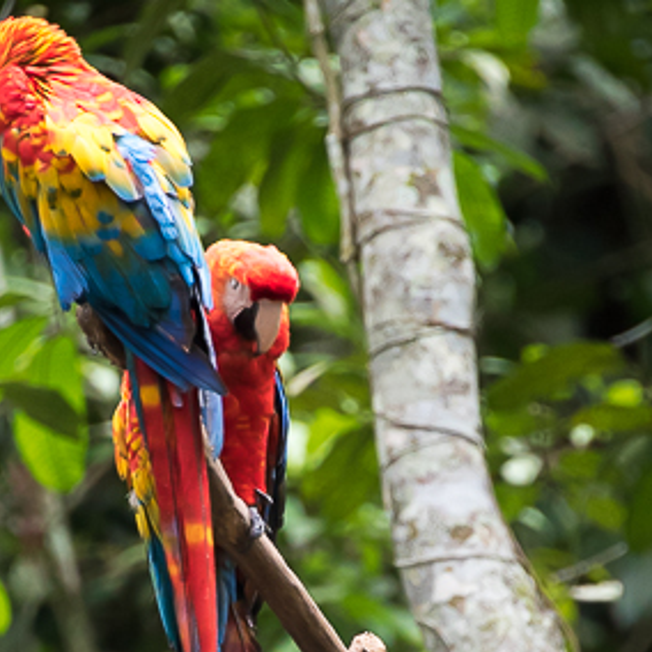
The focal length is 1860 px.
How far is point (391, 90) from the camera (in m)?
1.960
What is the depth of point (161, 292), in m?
1.545
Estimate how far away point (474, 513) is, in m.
1.848
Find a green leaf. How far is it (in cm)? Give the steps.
Position in the image: (44, 437)
Endpoints: (53, 487), (56, 338)
Size in pixels = sqrt((56 - 53)**2 + (487 - 338)**2) = 149 px
Physical size ~ 17.6 cm
Distance from the camera = focal length * physical size / size in pixels = 1860 * 17.6 / 149 = 219.7 cm
